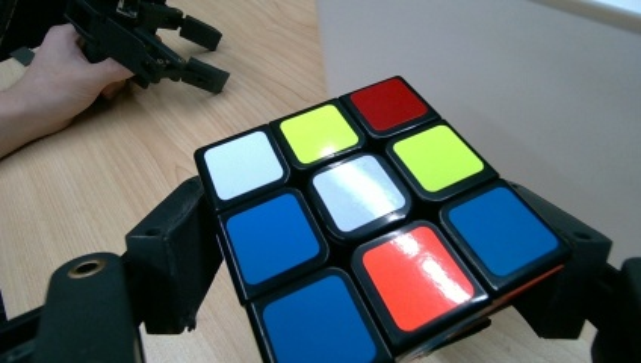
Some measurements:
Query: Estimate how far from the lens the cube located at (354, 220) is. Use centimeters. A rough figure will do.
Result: 7
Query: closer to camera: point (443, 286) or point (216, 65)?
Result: point (443, 286)
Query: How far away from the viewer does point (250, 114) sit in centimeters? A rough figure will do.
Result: 30
